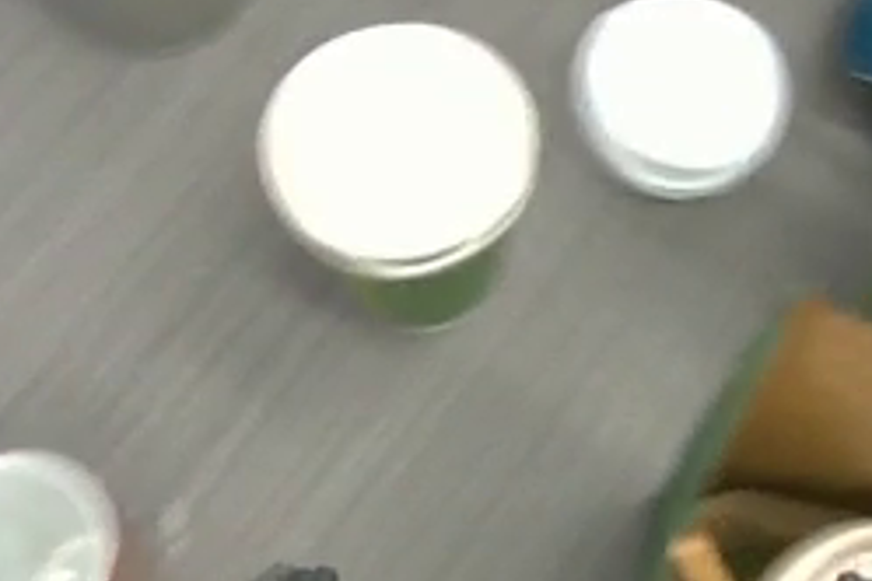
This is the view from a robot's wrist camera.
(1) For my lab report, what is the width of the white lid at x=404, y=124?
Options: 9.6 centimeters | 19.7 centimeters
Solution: 9.6 centimeters
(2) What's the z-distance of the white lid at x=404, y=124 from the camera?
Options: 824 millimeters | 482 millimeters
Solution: 482 millimeters
